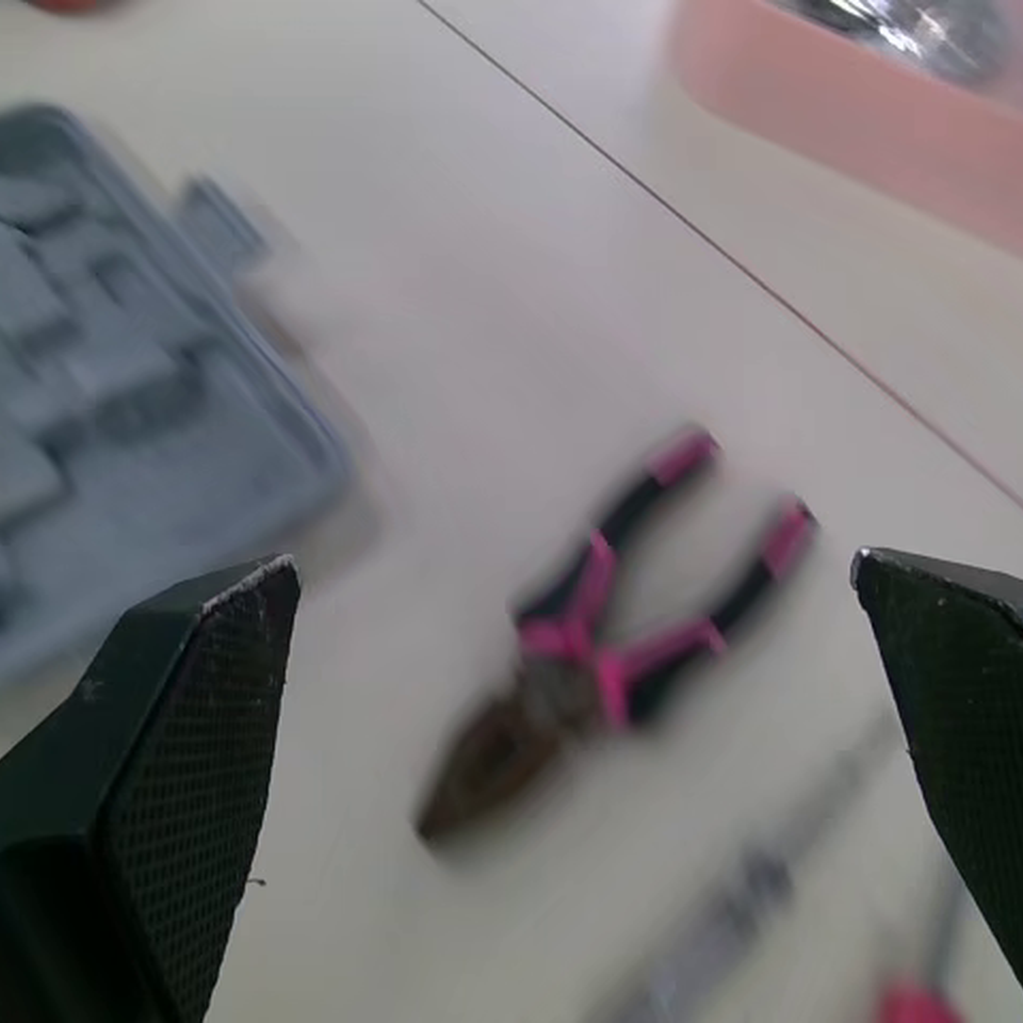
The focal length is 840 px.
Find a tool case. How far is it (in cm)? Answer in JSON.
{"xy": [67, 431], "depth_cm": 24.7}
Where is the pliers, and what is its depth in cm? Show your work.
Pixel: (578, 687)
Endpoints: (532, 599), (659, 712)
Size in the image = √((659 − 532)² + (712 − 599)²) = 170 px
Real size ≈ 4.6 cm
Depth = focal length × real size / size in the image = 840 × 4.6 / 170 = 22.7 cm
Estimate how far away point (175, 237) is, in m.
0.276
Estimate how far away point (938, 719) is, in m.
0.084
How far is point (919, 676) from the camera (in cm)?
8.8
